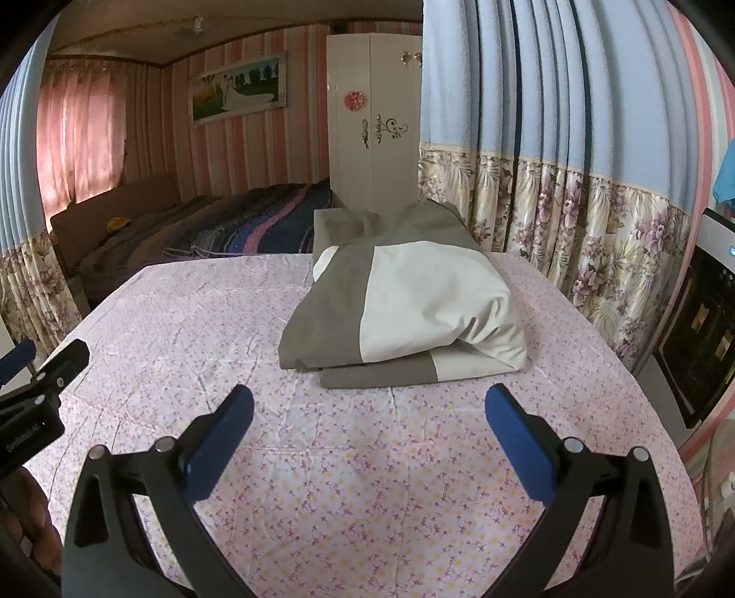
At which pixel can you see the floral-sheeted table, and how far away, in m?

x=349, y=483, 0.20m

